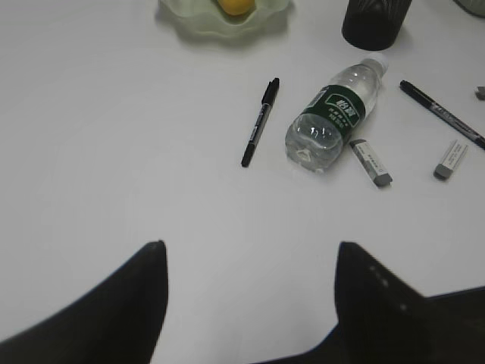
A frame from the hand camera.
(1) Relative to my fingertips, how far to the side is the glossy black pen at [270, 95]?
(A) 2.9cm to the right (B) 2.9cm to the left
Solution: A
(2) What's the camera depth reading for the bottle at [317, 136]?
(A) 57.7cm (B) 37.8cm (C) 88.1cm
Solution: B
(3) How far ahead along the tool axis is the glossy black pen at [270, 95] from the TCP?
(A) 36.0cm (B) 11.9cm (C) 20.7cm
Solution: A
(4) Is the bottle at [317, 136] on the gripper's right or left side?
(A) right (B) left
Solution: A
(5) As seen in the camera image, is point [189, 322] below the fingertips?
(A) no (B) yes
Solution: B
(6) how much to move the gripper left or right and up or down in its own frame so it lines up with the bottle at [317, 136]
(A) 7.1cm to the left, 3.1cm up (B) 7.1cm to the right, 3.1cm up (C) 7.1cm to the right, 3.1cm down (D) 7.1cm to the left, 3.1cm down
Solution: C
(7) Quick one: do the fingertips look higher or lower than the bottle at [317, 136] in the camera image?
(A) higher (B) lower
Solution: B
